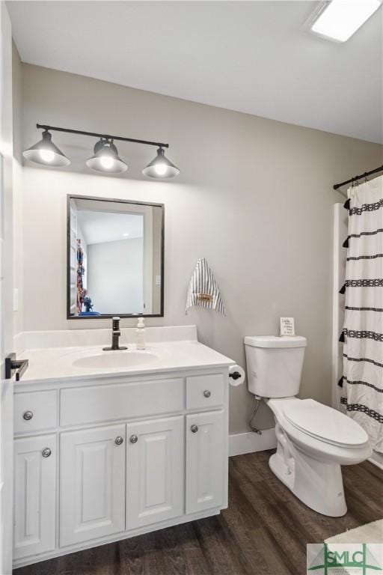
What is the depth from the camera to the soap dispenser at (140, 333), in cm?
181.4
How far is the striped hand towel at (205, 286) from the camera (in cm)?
202.7
